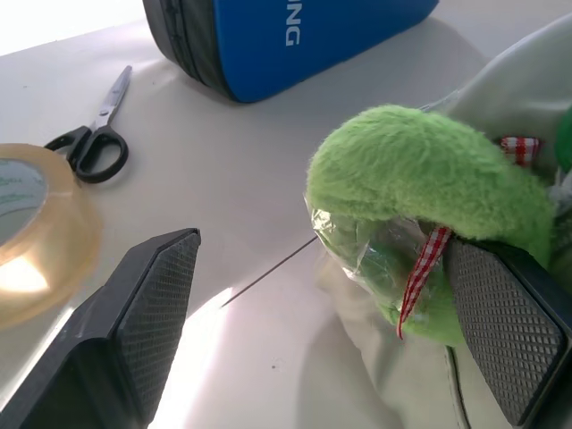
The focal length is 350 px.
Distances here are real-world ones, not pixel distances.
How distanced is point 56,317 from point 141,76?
259 mm

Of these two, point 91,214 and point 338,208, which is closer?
point 338,208

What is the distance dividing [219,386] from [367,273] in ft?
0.358

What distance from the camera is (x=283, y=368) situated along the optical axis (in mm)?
178

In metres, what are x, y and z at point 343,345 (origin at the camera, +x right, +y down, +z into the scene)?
(0.030, 0.069, 0.187)

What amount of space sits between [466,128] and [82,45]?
1.499 ft

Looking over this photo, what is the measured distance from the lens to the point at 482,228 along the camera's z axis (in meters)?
0.077

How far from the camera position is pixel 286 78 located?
32.8cm

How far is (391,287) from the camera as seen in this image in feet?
0.338

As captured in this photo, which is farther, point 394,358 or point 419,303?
point 394,358

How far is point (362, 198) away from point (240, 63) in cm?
24.1

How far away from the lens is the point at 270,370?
0.581 ft

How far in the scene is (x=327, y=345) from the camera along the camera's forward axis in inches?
7.35

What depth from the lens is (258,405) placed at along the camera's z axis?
0.165 m

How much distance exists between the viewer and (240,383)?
6.78 inches

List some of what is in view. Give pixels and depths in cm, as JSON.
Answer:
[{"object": "green plush keychain", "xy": [420, 179], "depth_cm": 7.3}]

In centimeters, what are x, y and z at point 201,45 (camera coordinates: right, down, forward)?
(-6.6, -13.3, 27.4)

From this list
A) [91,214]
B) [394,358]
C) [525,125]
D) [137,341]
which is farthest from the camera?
[91,214]
